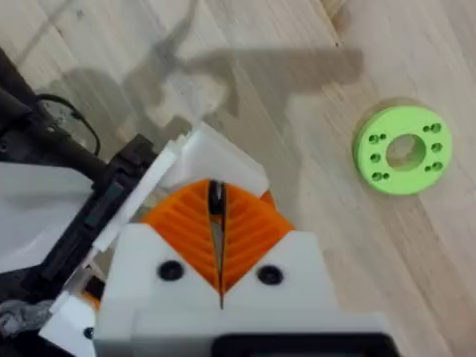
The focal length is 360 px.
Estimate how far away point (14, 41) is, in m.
0.36
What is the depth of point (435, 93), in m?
0.35
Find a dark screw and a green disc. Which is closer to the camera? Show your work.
Dark screw: at (172, 269), depth ~ 13.8 cm
Green disc: at (403, 178), depth ~ 36.0 cm
Depths: 13.8 < 36.0
Closer: dark screw
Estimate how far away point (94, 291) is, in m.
0.25
